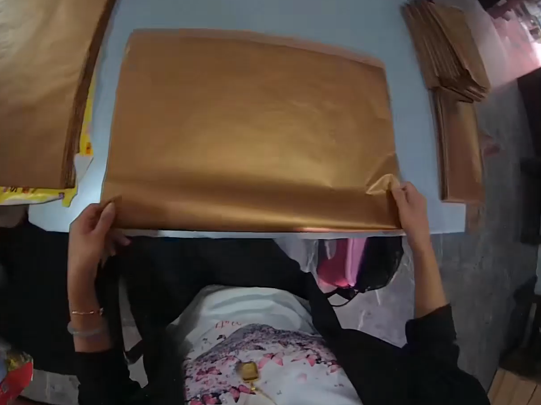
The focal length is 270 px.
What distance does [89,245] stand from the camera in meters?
0.309

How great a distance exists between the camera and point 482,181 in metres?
0.552

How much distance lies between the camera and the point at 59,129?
1.103ft

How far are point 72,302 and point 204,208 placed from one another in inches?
9.37

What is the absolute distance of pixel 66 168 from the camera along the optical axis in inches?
13.44

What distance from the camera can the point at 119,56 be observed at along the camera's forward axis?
374mm

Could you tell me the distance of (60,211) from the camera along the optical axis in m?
0.330

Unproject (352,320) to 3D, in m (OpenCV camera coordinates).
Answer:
(0.357, 0.486, 1.030)

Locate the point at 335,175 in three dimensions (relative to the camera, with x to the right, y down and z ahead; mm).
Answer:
(111, -44, 453)

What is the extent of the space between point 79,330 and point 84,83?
1.321 ft

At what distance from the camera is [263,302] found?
0.431m

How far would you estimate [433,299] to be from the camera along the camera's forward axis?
0.395 meters

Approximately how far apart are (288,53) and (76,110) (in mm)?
385

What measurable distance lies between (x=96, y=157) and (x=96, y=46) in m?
0.222

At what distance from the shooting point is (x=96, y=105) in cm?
36.0

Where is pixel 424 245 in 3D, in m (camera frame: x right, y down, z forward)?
(0.269, 0.073, 0.413)
